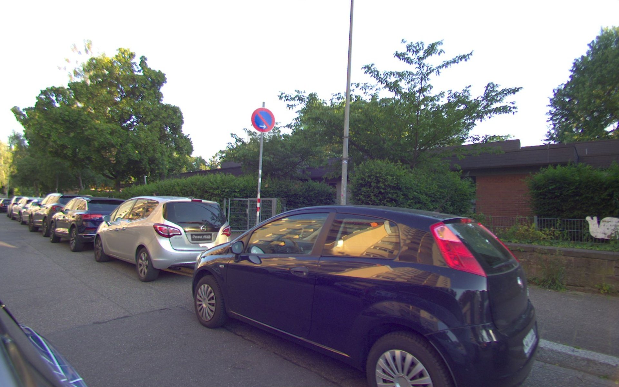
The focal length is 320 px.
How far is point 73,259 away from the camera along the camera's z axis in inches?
318

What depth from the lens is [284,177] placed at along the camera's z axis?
17886 mm

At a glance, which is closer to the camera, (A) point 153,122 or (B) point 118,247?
(B) point 118,247

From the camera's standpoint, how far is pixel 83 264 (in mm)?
7397

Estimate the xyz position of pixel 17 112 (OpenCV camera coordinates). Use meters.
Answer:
(-20.38, -5.54, 22.83)

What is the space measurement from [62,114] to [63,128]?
1.00 m

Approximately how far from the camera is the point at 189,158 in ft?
97.4

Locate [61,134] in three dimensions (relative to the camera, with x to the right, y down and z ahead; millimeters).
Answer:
(-17407, -4019, 22983)

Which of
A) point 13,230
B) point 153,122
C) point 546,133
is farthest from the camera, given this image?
point 546,133

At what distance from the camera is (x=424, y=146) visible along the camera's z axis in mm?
10713

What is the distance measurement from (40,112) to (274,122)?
23025 millimetres

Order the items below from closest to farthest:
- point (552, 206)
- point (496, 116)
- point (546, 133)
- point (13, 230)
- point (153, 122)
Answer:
point (496, 116) → point (552, 206) → point (13, 230) → point (153, 122) → point (546, 133)

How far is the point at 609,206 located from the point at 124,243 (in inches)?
570

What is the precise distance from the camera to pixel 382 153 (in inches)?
452

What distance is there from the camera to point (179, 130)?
2605 centimetres

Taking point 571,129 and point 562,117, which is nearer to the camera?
point 571,129

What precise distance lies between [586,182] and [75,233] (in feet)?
53.1

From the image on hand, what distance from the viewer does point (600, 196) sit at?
10.6 meters

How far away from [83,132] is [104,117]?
434 cm

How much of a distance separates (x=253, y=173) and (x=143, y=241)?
12439mm

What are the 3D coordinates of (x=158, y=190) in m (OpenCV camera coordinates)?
(-8.23, -0.11, 18.06)

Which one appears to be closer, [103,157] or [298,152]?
[298,152]

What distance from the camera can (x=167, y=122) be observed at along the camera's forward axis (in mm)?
24587
